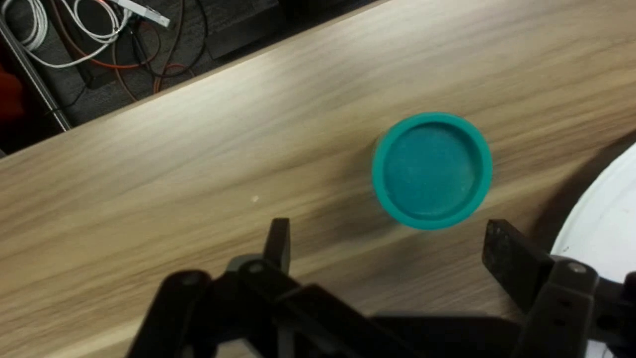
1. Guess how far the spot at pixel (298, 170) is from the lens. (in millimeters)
211
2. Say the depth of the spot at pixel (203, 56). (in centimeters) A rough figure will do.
123
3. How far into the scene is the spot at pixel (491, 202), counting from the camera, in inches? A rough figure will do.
8
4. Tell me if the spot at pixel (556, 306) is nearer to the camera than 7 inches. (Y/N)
Y
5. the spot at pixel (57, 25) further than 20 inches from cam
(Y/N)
Y
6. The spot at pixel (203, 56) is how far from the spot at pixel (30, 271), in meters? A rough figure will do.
1.14
